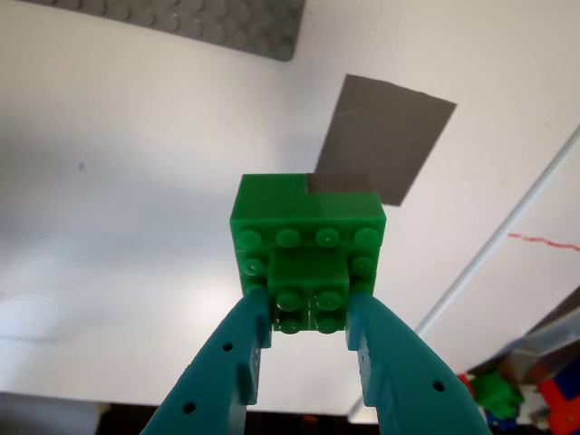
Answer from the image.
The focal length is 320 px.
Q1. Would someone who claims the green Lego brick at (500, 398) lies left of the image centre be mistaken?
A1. yes

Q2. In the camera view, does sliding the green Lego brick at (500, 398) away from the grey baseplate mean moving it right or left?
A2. right

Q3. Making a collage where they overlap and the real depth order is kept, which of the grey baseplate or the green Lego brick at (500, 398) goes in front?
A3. the grey baseplate

